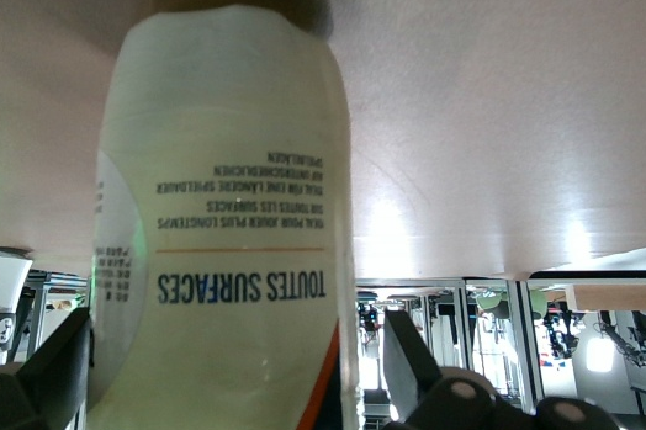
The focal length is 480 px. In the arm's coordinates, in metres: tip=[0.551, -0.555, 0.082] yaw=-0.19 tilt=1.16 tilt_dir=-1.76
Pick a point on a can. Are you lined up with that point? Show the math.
Can: at (224, 223)
Where the gripper would land if lowered straight down: (243, 97)
Offset right in the image: about 0.000 m
Offset up in the image: about 0.066 m (measured in the arm's xy plane; from this camera angle, the point appears below the landing spot)
Image right, in the arm's axes = (cos(yaw), sin(yaw)) = (cos(-0.19), sin(-0.19)) = (0.982, -0.189)
Image up, in the arm's axes = (-sin(yaw), cos(yaw)) = (0.189, 0.982)
Move = offset right * image right + offset up * image up = 0.000 * (0.982, -0.189) + 0.066 * (0.189, 0.982) = (0.012, 0.065) m
New position = tip + move = (0.551, -0.555) + (0.012, 0.065) = (0.563, -0.490) m
Distance to move = sqrt(0.012^2 + 0.065^2) = 0.066 m
Lined up (within 0.02 m)? 0.066 >= 0.02, so no
